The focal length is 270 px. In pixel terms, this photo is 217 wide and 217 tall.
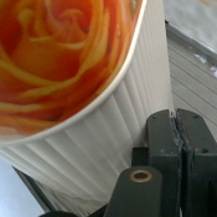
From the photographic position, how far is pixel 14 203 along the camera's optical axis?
0.184 metres

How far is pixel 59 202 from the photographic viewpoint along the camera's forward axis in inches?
6.90

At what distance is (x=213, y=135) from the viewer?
0.564 feet

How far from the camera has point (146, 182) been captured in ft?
0.219

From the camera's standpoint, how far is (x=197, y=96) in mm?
192

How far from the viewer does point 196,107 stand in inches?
7.35

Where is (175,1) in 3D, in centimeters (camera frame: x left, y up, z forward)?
(-5.3, 8.5, 21.0)

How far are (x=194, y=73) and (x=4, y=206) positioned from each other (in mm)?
162

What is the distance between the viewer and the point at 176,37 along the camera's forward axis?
22.5 centimetres

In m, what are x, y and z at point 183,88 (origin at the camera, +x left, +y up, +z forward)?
(-0.057, 0.015, 0.197)

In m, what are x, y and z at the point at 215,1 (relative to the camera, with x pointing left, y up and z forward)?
(-0.072, 0.072, 0.175)

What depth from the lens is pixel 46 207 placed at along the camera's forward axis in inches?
6.94

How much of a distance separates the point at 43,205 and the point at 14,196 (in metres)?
0.023

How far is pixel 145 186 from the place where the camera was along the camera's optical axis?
0.214 feet

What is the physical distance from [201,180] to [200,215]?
1.0cm

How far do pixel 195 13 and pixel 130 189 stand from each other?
0.173 m

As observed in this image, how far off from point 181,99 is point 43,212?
0.120 meters
